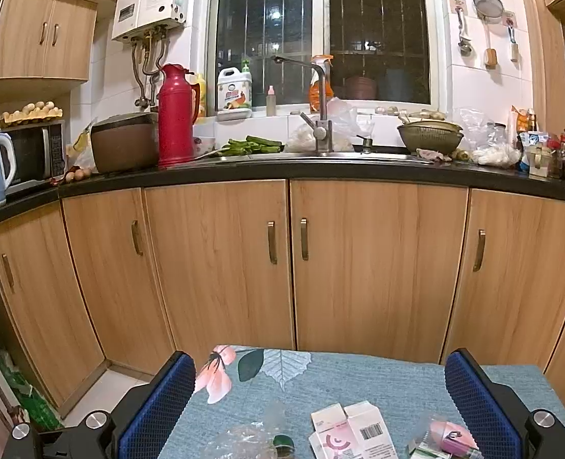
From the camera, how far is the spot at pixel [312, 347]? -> 84.2 cm
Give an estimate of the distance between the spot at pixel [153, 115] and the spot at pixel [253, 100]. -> 47.9 cm
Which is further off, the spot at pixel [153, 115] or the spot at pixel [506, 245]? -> The spot at pixel [153, 115]
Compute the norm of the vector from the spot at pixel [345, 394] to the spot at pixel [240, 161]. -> 57.7 cm
